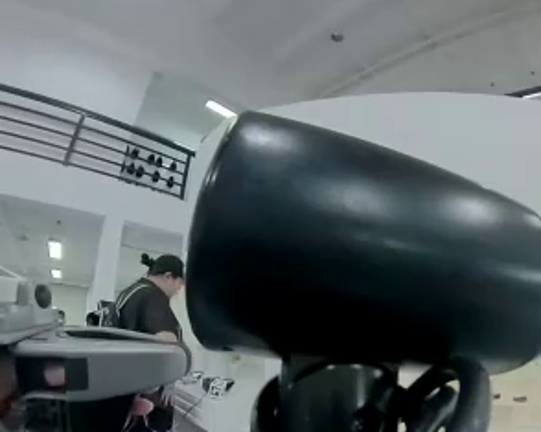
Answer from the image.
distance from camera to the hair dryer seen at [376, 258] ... 74 mm.
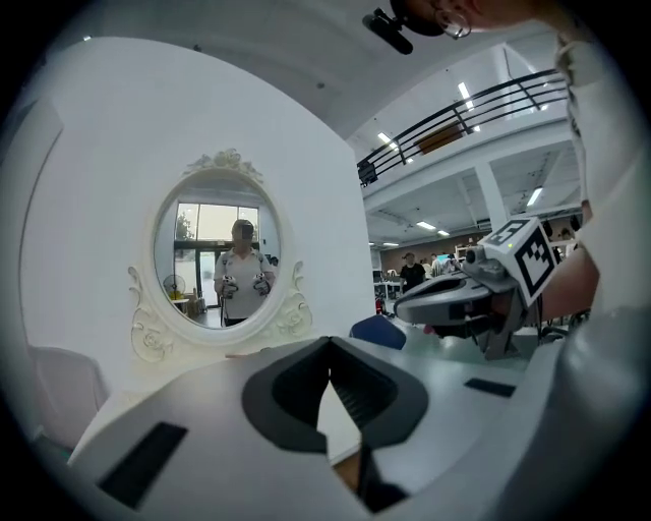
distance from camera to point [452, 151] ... 1535 mm.
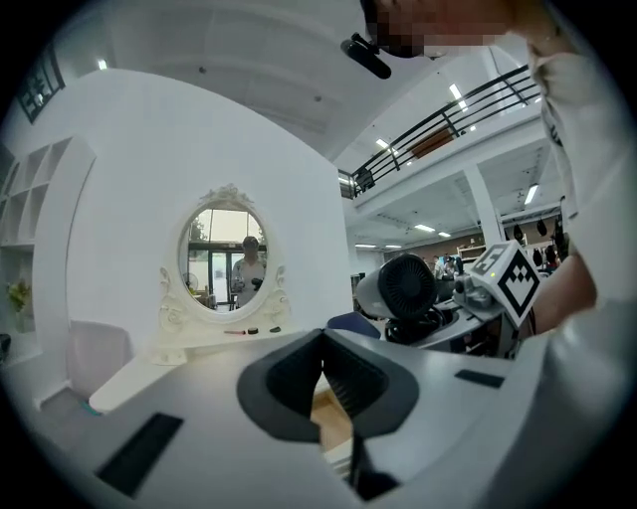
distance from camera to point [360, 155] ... 3414 mm.
